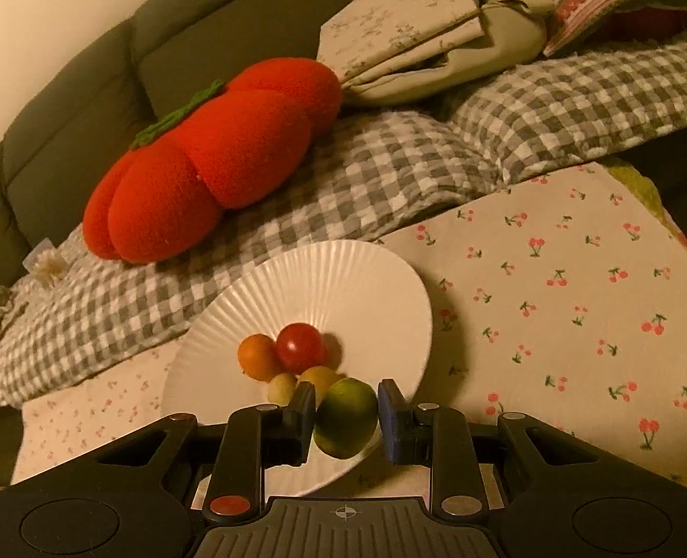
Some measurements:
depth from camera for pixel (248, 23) around 67.1 centimetres
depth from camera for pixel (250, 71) around 42.1 centimetres
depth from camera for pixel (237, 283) around 33.9 centimetres
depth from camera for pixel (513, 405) around 20.0 centimetres
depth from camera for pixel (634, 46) around 33.4 centimetres
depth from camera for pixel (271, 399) around 25.7 centimetres
